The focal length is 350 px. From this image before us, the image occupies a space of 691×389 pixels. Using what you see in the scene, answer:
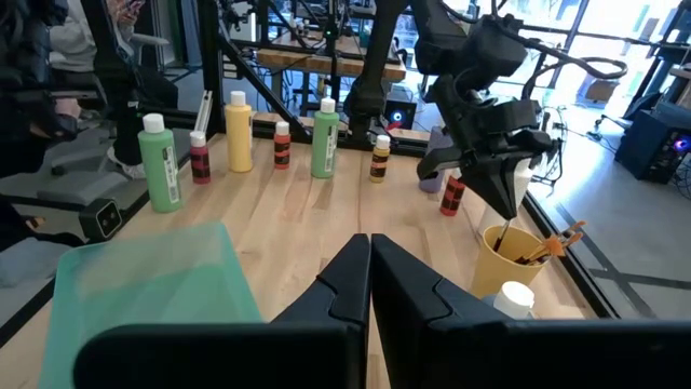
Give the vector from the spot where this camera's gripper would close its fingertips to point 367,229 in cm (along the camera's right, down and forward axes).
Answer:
(3.3, 4.5, 50.6)

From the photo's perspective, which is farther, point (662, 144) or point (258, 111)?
point (662, 144)

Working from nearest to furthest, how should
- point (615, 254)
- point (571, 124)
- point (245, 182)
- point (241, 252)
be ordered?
1. point (241, 252)
2. point (245, 182)
3. point (615, 254)
4. point (571, 124)

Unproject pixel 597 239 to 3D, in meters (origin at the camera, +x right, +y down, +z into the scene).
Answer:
(1.548, 0.279, 2.112)

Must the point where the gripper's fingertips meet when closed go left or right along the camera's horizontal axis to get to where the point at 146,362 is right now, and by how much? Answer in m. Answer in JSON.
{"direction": "left", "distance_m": 0.031}

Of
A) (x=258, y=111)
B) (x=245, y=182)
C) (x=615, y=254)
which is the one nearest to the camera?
(x=245, y=182)

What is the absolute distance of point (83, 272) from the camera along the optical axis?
426 mm

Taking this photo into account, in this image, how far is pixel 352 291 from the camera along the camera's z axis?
0.069 meters

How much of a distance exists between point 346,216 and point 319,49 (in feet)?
4.798

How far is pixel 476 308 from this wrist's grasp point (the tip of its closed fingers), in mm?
49

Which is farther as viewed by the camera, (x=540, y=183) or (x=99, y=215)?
(x=540, y=183)

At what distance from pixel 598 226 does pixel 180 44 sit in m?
4.257

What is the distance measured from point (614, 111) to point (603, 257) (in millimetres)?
2714

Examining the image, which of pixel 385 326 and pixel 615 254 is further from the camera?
pixel 615 254

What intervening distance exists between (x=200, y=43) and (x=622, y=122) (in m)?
4.223

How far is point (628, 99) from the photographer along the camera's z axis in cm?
378.5

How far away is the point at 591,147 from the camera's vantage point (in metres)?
3.470

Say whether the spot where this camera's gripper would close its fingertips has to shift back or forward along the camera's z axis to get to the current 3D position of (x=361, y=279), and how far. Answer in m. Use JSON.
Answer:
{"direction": "back", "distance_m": 0.035}

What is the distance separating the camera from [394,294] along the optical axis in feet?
0.251

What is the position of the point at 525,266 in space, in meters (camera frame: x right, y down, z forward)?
(0.217, 0.087, 0.416)

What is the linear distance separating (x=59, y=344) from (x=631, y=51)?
4974 mm

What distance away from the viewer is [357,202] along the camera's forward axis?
2.246 ft

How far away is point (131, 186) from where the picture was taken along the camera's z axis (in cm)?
66.1

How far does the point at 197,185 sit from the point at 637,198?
10.469ft

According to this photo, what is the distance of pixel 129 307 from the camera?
427mm

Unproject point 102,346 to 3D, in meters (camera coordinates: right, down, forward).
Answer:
(-0.024, 0.016, 0.035)

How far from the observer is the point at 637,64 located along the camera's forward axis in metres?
3.617
